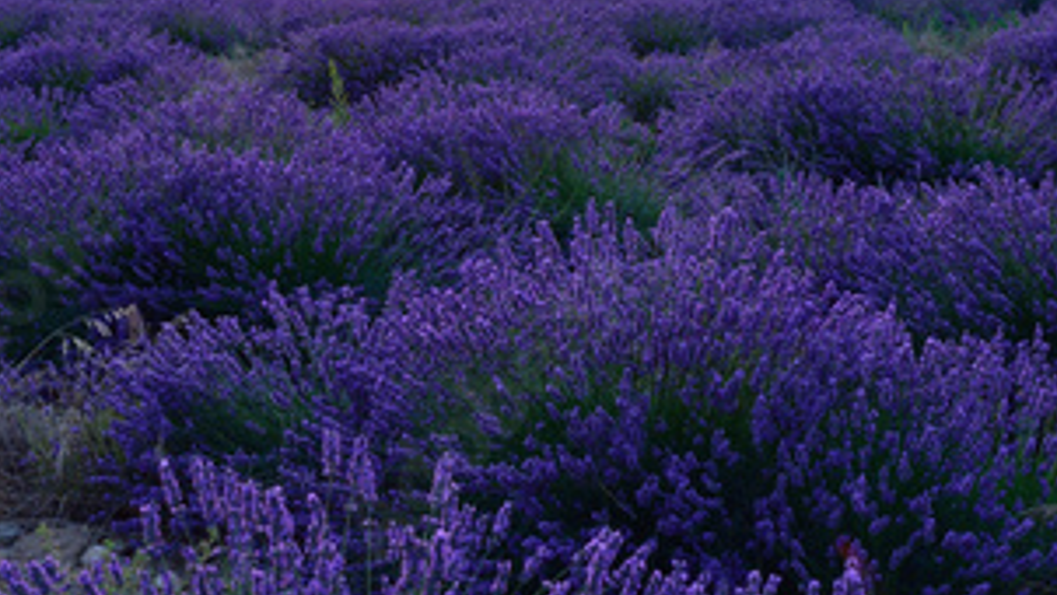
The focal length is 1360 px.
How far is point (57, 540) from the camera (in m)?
3.115
